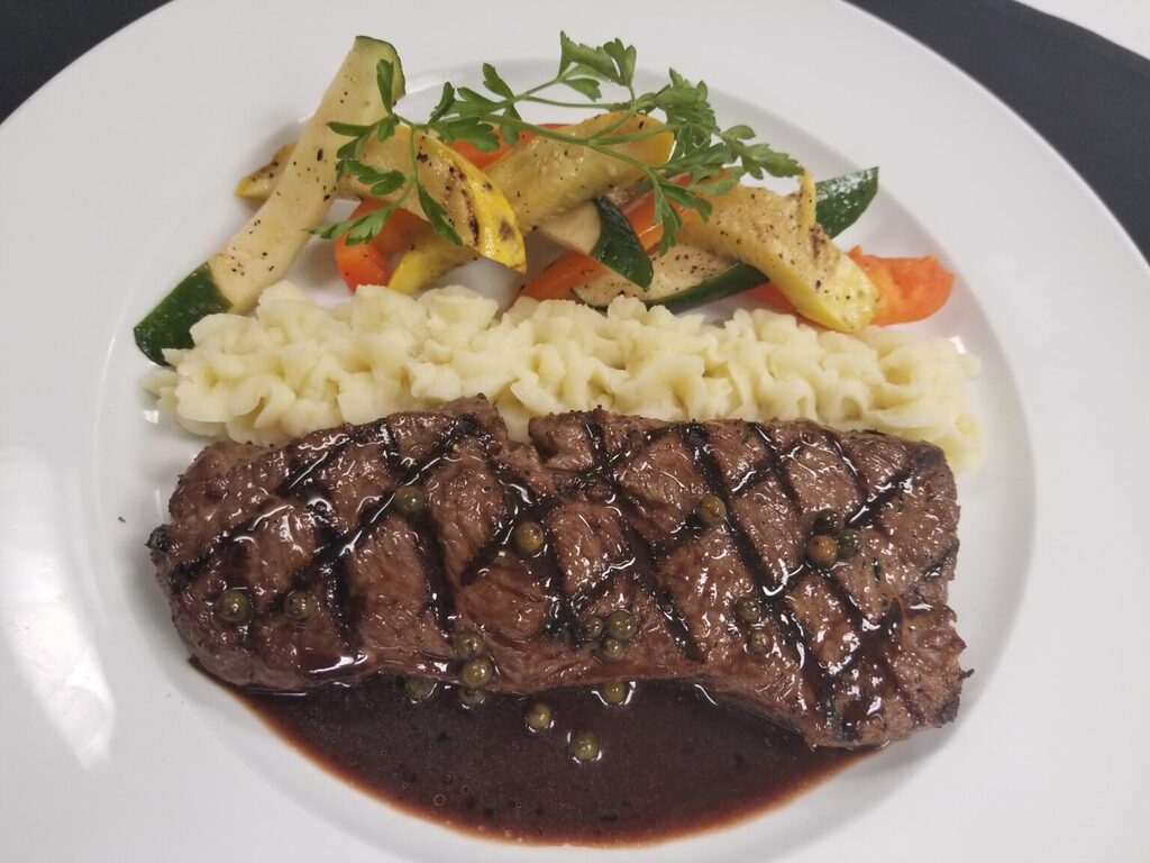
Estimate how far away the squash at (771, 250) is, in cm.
21.3
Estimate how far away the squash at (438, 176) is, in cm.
20.7
